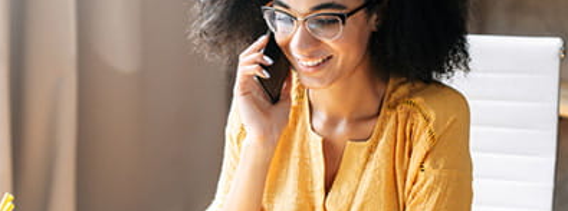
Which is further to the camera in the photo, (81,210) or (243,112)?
(81,210)

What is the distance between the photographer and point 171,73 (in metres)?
2.78

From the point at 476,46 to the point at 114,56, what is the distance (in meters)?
1.15

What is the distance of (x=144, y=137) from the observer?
272 centimetres

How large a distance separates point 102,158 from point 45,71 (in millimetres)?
377

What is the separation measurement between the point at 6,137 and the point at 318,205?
1016 millimetres

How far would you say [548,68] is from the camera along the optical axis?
1631mm

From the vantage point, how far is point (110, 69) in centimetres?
255

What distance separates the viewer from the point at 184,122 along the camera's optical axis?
9.44ft

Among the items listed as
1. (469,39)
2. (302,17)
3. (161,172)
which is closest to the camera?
(302,17)

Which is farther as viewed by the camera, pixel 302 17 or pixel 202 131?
pixel 202 131

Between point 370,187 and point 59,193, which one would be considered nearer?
point 370,187

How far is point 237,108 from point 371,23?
0.77ft

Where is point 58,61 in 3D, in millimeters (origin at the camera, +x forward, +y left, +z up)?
(2327, 529, 105)

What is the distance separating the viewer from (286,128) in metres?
1.47

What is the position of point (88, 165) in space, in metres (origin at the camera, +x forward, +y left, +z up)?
(2.57, 0.51, -0.16)

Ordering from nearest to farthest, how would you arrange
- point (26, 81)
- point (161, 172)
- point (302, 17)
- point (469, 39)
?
point (302, 17) < point (469, 39) < point (26, 81) < point (161, 172)

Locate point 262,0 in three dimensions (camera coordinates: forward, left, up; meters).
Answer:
(1.47, 0.03, 0.15)

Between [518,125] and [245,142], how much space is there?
1.62ft

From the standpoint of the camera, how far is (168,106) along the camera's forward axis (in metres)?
2.80

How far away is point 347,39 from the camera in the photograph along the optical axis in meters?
1.31

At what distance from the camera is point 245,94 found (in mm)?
1424

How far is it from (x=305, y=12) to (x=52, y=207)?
50.4 inches
